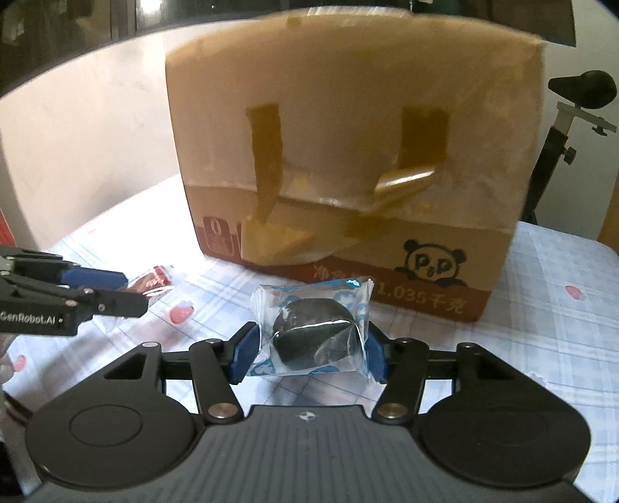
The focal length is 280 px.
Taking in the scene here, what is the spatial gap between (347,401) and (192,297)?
0.17m

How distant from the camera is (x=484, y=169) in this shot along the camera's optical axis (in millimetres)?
148

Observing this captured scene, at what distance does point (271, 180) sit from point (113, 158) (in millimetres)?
1095

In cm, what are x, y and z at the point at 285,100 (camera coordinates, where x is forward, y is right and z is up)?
(17.8, -1.4, 10.8)

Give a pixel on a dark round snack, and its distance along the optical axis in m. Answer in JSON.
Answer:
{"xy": [313, 333], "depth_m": 0.131}

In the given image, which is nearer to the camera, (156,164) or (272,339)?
(272,339)

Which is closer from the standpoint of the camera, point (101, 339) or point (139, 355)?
point (139, 355)

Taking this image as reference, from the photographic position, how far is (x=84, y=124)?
2.652 feet

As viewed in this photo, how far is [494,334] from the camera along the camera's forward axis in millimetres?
199

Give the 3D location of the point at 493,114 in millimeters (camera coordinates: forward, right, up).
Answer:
(127, 107, 82)

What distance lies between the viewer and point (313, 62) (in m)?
0.15

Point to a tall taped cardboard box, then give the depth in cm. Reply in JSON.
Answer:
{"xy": [348, 136], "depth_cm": 17.5}

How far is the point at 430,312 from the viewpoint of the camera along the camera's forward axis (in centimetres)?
22.2

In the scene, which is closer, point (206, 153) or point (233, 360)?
point (233, 360)

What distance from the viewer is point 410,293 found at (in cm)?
22.1

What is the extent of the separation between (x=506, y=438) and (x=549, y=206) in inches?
48.44

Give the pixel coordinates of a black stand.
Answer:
(580, 89)

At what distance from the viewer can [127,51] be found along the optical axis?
0.75 m

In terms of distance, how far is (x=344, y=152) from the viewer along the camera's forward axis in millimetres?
182

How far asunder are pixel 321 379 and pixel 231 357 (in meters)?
0.10

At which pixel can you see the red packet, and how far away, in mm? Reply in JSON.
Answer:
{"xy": [157, 281], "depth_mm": 221}
